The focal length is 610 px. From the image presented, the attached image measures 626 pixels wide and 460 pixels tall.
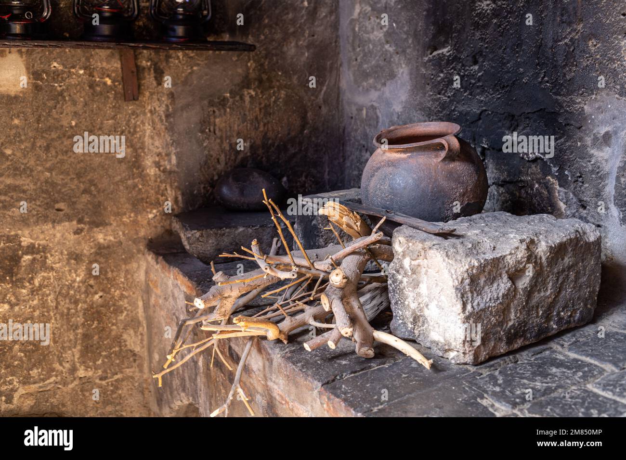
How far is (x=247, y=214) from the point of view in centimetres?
363

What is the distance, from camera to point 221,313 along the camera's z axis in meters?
2.46

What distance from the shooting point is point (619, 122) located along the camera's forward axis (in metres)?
2.41

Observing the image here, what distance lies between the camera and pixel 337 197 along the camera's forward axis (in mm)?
3012

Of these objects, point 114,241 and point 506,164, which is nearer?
point 506,164

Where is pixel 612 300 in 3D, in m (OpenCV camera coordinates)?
(1.23, 0.29, 2.53)

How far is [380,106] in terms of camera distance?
12.1 feet

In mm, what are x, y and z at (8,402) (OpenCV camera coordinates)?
(-1819, 1035, 3670)

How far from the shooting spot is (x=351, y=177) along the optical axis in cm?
407

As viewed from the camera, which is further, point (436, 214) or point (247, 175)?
point (247, 175)

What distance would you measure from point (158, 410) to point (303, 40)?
8.28ft

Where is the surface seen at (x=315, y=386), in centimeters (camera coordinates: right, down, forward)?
(1, 51, 200)

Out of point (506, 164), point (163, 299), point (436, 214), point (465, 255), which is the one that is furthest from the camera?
point (163, 299)

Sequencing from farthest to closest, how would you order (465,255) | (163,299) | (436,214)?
1. (163,299)
2. (436,214)
3. (465,255)

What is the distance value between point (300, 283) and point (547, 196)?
1.18 metres

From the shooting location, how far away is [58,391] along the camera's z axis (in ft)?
12.4

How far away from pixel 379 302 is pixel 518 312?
54 centimetres

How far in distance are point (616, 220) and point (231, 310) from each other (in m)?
1.60

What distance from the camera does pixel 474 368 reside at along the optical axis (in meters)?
2.07

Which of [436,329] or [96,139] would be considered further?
[96,139]

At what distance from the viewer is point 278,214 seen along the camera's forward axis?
11.6 ft

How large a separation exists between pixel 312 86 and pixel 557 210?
1879mm
